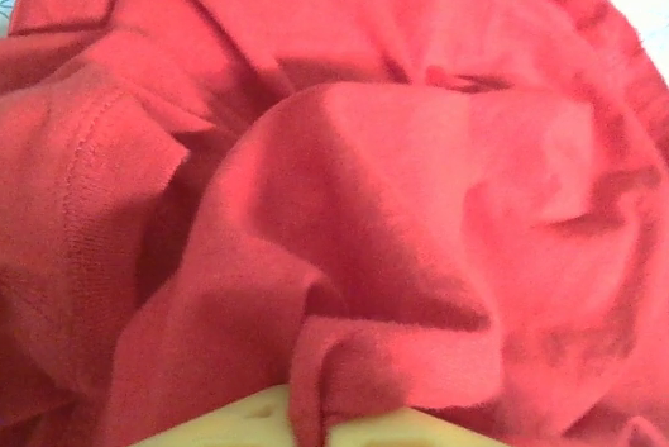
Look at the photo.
What's the along-axis gap between the gripper tips and the red cloth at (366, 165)?
4.7 cm
left or right to line up w/ the red cloth?
Right
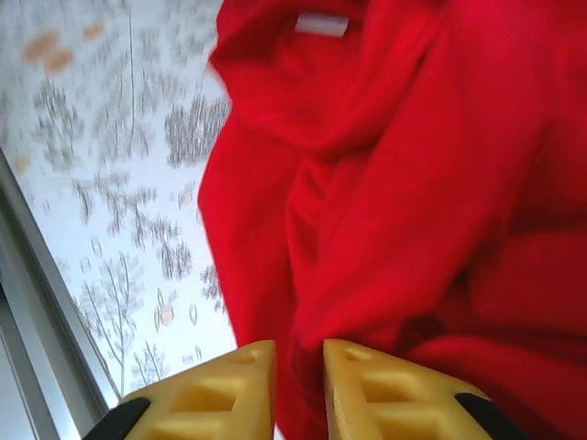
What's the along-axis gap between the gripper tips and the white tag?
12.9 cm
left or right to line up w/ the red cloth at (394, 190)?
Right
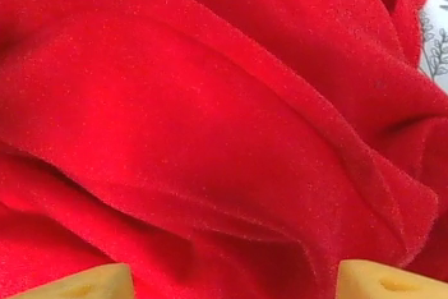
What's the along-axis gap between the gripper tips and the red cloth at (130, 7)?
5.7 cm
left or right to line up w/ the red cloth?
Left
